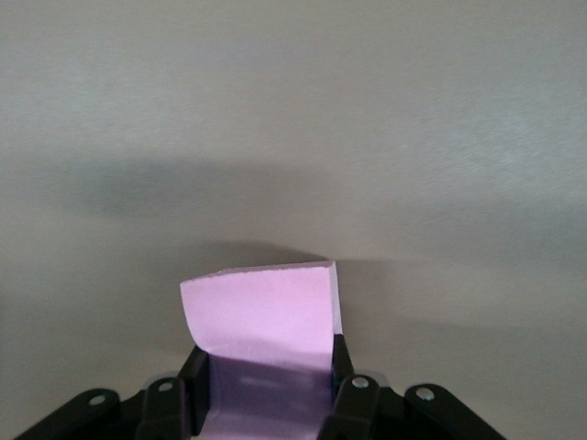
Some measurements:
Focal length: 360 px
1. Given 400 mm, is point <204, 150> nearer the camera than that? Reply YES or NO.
YES
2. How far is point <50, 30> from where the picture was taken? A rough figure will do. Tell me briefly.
The range from the camera to point <50, 30> is 194 mm.
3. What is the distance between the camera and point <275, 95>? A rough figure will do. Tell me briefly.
From the lens, point <275, 95> is about 187 mm away.
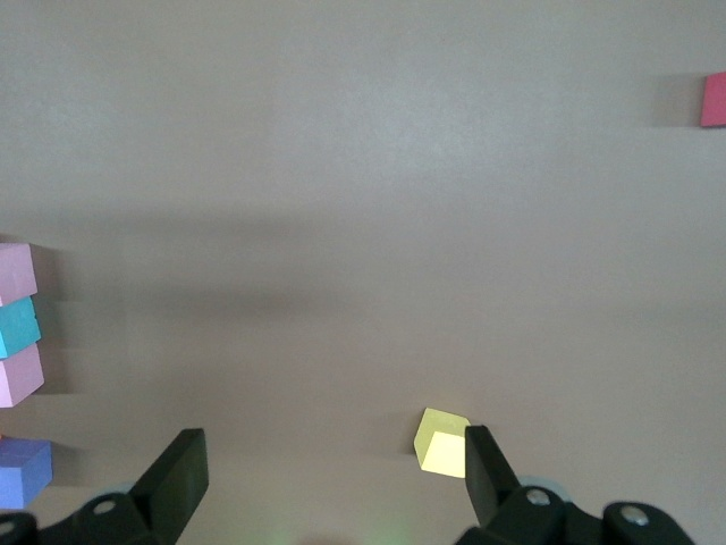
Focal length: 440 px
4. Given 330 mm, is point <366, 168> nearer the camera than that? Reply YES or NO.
NO
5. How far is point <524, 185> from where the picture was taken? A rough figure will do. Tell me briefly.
The range from the camera to point <524, 185> is 549 mm.
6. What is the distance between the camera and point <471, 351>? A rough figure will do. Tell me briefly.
From the lens, point <471, 351> is about 599 mm away.
